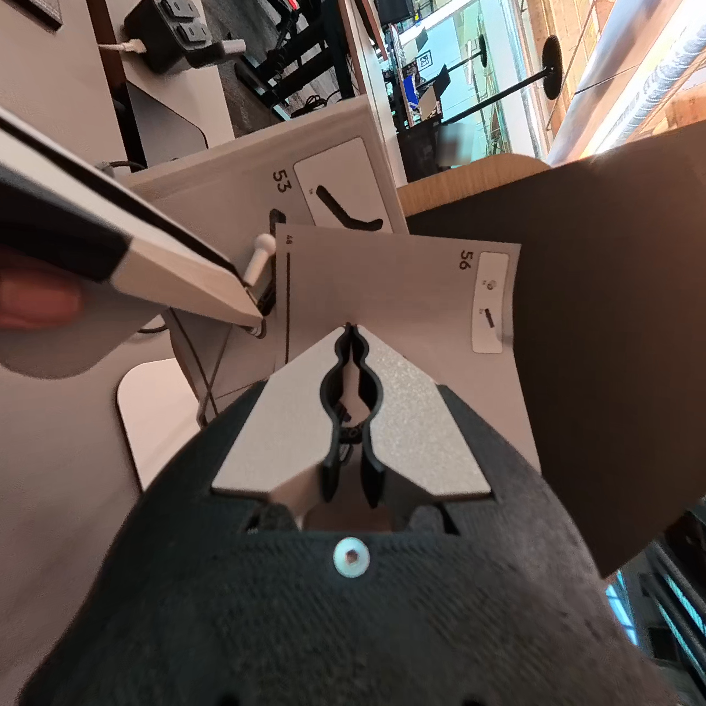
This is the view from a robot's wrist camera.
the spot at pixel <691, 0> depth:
216 cm
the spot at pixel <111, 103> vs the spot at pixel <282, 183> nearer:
the spot at pixel <282, 183>
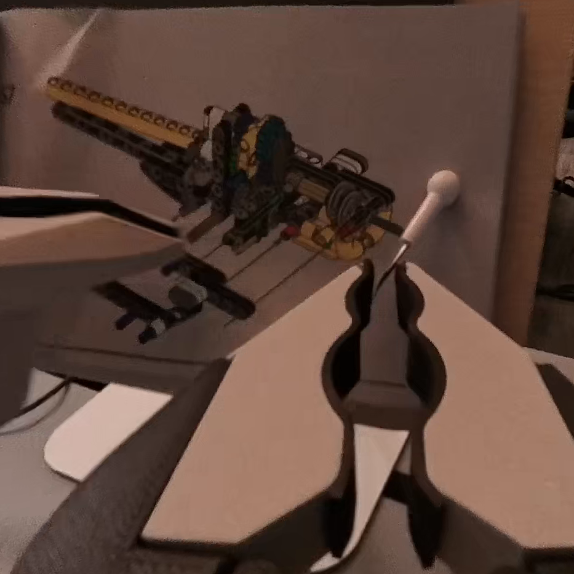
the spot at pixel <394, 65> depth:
16 cm
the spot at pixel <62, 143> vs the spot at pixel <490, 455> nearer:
the spot at pixel <490, 455>
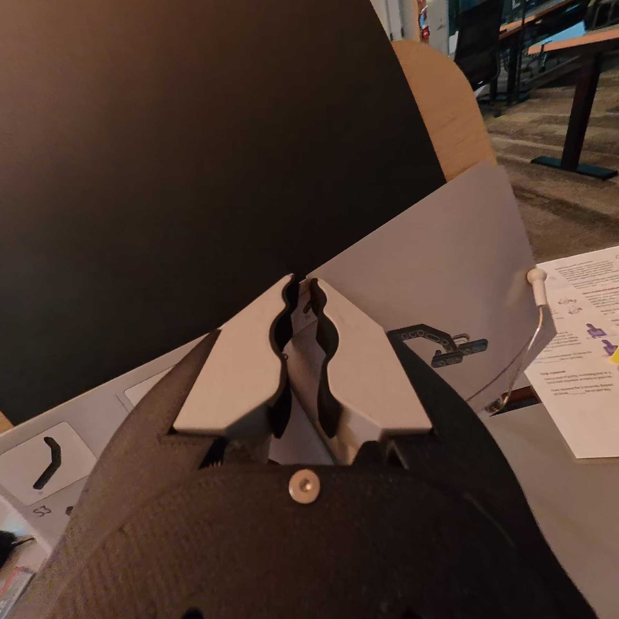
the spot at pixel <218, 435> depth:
6 cm
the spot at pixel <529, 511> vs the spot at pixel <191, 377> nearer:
the spot at pixel <529, 511>
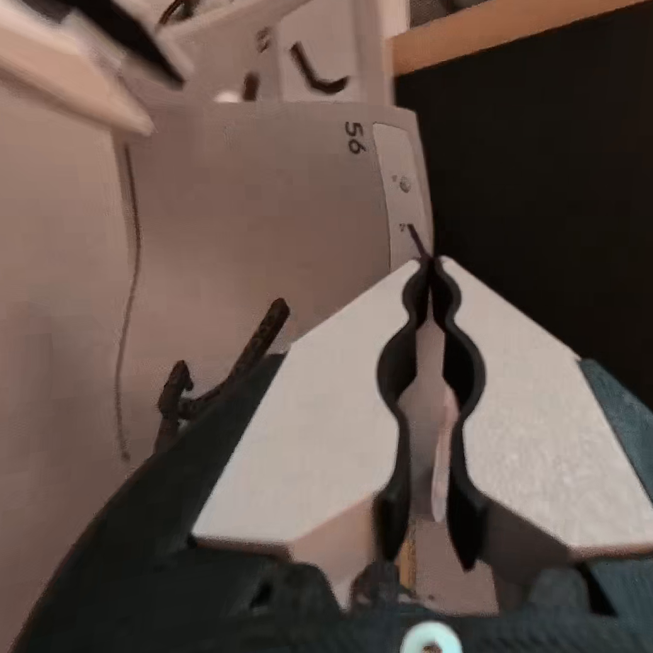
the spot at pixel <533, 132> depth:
16 cm
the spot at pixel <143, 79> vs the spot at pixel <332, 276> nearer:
the spot at pixel <332, 276>
